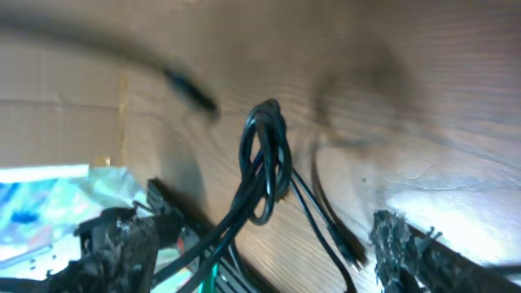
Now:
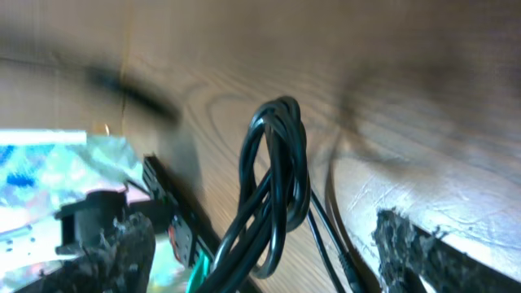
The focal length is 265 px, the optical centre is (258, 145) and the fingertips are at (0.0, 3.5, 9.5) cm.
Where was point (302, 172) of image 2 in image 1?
[284, 144]
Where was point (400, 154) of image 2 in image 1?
[362, 136]
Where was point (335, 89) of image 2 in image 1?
[310, 94]
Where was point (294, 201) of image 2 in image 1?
[280, 164]
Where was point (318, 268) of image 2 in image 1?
[314, 246]
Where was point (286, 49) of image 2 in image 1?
[269, 68]
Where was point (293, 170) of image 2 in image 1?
[278, 143]
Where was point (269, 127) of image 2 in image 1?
[258, 120]
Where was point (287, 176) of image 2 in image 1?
[274, 148]
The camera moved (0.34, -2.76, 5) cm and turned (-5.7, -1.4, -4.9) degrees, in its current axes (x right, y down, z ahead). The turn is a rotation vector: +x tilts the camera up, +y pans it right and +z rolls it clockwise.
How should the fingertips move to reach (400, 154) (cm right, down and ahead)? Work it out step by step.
In image 1: (362, 136)
Lens distortion: small
Corrected for the turn = (362, 136) rotated by (5.7, 1.4, 4.9) degrees = (372, 119)
Parallax in y = 119 - 154 = -35 px
Pixels from centre = 119 - 145 = -26 px
Depth = (focal length * move down - pixels from centre * move ahead) / parallax = (265 * (-2.76) - (-26) * 5) / (-35) = (-731.4 - (-130)) / (-35) = -601.4 / (-35) = 17.2 cm
Right of the camera = (x - centre x) * depth / focal length = (400 - 258) * 17.2 / 265 = 9.2 cm
Down from the camera = (y - centre y) * depth / focal length = (154 - 145) * 17.2 / 265 = 0.6 cm
From the fingertips = (right, down, depth) - fingertips = (9.2, 0.6, 17.2) - (0.0, 3.5, 9.5) = (9.2, -2.9, 7.7) cm
Between the fingers? no
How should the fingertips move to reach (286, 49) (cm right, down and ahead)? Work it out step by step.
In image 1: (269, 68)
Lens distortion: small
Corrected for the turn = (269, 68) rotated by (5.7, 1.4, 4.9) degrees = (284, 40)
Parallax in y = 40 - 49 = -9 px, too small to triangulate
Depth ~ 25.9 cm
Right of the camera = (x - centre x) * depth / focal length = (286 - 258) * 25.9 / 265 = 2.7 cm
Down from the camera = (y - centre y) * depth / focal length = (49 - 145) * 25.9 / 265 = -9.4 cm
From the fingertips = (right, down, depth) - fingertips = (2.7, -9.4, 25.9) - (0.0, 3.5, 9.5) = (2.7, -12.9, 16.4) cm
Between the fingers? no
